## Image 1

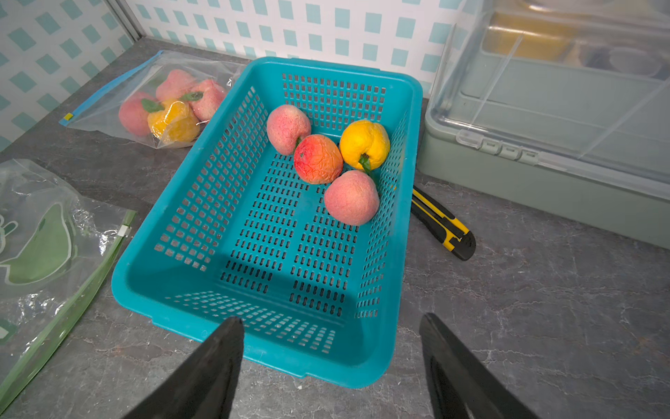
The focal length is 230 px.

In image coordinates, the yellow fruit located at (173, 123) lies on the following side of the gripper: left.
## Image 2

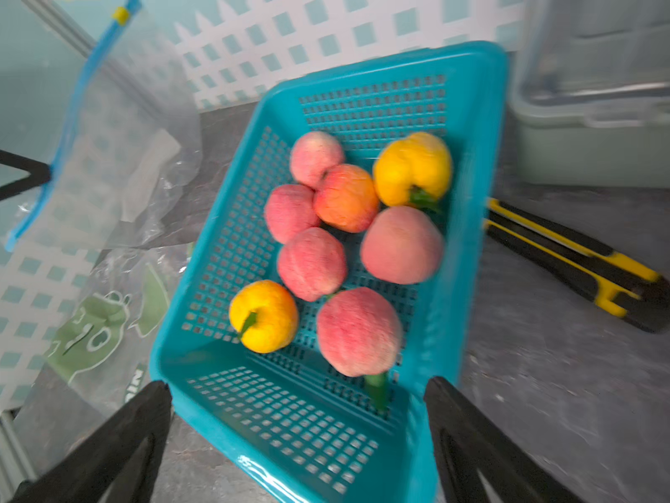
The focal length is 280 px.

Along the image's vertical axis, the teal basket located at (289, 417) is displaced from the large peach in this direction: down.
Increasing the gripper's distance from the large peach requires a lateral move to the left.
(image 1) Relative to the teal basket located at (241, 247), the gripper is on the right.
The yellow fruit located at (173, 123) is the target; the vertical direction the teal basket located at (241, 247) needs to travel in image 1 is up.
